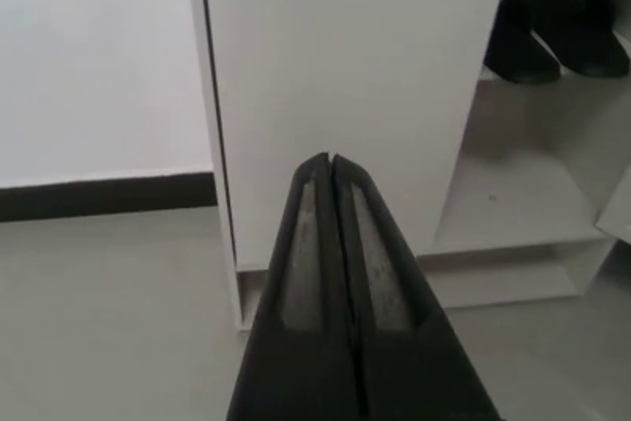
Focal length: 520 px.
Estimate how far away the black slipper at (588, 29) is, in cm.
60.3
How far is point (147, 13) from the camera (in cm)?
64.2
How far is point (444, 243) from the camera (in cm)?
62.3
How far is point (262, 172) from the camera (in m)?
0.487
